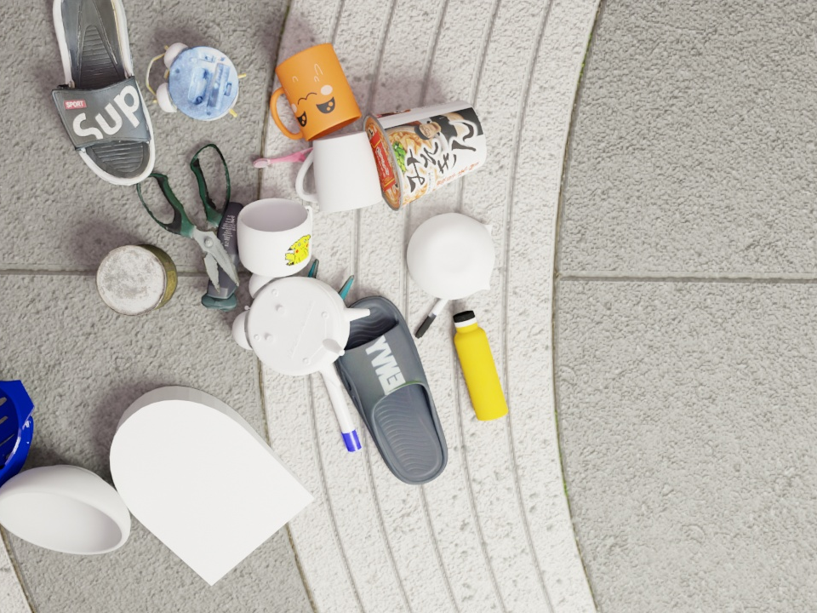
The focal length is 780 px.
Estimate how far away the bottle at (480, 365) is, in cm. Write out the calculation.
Opposite edges: (461, 311), (493, 419)
Real size ≈ 14.9 cm
Size in pixels = √((493 − 461)² + (419 − 311)²) = 113 px
Distance from the camera = focal length × real size ÷ size in pixels = 780 × 14.9 ÷ 113 = 102.8 cm
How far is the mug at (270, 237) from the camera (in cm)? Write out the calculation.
Opposite edges: (274, 197), (274, 277)
Real size ≈ 10.1 cm
Size in pixels = 277 − 197 = 80 px
Distance from the camera = focal length × real size ÷ size in pixels = 780 × 10.1 ÷ 80 = 98.5 cm
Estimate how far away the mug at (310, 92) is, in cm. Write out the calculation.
Opposite edges: (293, 55), (327, 135)
Real size ≈ 11.0 cm
Size in pixels = √((327 − 293)² + (135 − 55)²) = 87 px
Distance from the camera = focal length × real size ÷ size in pixels = 780 × 11.0 ÷ 87 = 98.6 cm
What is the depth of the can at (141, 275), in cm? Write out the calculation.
Opposite edges: (95, 279), (177, 279)
Real size ≈ 10.6 cm
Size in pixels = 177 − 95 = 82 px
Distance from the camera = focal length × real size ÷ size in pixels = 780 × 10.6 ÷ 82 = 100.8 cm
